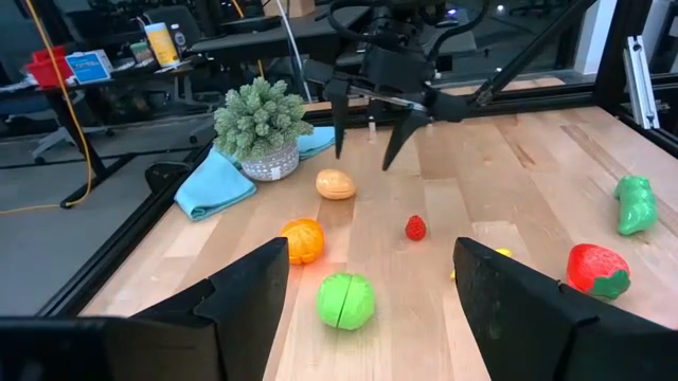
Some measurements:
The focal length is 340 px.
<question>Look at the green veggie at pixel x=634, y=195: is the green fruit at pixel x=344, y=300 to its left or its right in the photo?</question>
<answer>left</answer>
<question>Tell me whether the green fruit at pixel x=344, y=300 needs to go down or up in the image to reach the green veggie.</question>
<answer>up</answer>
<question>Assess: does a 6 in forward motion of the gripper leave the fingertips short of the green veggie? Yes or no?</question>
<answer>yes</answer>
